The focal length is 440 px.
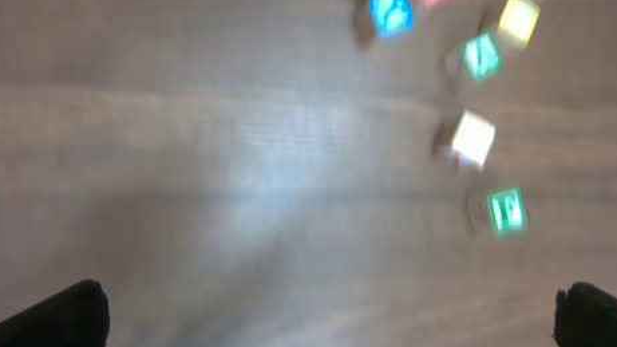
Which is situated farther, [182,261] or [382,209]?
[382,209]

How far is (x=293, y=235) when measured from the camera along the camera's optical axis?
0.326m

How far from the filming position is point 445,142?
0.346 m

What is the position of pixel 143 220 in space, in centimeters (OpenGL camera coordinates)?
(-11.3, -3.2, -30.5)

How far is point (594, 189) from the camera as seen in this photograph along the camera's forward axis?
1.251 ft

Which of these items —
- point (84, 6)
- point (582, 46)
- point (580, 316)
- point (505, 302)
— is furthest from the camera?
point (582, 46)

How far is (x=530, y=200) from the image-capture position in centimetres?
36.8

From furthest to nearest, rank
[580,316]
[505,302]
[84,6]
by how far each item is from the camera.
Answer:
[505,302] → [84,6] → [580,316]

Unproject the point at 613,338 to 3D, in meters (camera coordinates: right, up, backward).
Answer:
(0.054, -0.029, -0.075)

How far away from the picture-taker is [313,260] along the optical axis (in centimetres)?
32.8

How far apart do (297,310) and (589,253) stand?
0.265 meters

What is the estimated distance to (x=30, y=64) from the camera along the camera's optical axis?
0.295m

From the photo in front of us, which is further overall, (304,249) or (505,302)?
(505,302)

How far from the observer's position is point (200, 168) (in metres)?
0.314

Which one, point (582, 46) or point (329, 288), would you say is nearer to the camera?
point (329, 288)

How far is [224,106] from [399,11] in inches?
5.85

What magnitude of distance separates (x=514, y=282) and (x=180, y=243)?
0.271 metres

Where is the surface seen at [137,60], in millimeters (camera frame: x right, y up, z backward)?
(-121, 80, -309)

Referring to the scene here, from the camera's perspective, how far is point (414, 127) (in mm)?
349

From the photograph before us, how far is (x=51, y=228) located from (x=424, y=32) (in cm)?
31.3

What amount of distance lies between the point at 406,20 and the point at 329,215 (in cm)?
15.7

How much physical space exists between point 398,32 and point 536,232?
0.207 meters

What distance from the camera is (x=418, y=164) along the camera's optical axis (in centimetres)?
34.8
